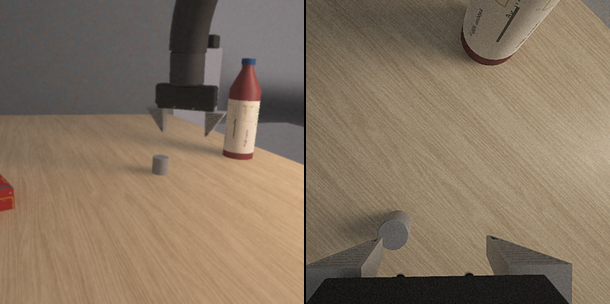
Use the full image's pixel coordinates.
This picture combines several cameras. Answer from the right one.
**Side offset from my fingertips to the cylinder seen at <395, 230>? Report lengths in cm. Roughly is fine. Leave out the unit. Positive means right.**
-4

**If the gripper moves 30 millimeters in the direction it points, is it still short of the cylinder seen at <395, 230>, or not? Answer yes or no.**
yes

